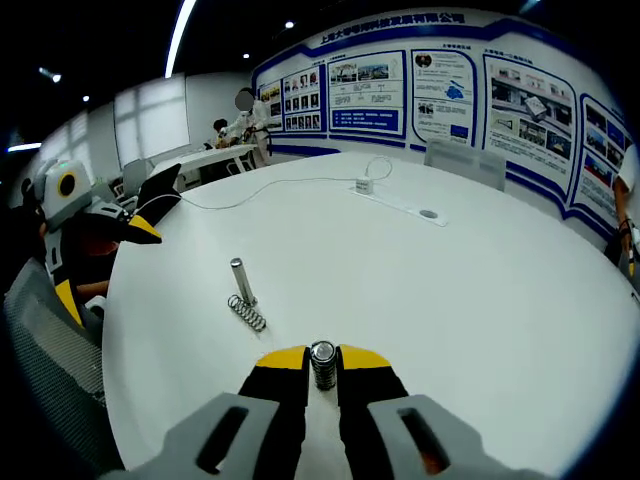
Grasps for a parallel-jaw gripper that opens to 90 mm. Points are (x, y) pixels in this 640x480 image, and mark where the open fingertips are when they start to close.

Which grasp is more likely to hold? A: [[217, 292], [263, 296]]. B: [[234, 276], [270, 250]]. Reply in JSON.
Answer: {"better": "A", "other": "finger_hits_object"}

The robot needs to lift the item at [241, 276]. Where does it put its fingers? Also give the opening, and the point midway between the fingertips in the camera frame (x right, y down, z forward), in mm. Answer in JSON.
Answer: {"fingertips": [[230, 289], [256, 286]], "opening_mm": 27, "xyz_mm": [-80, 41, 195]}

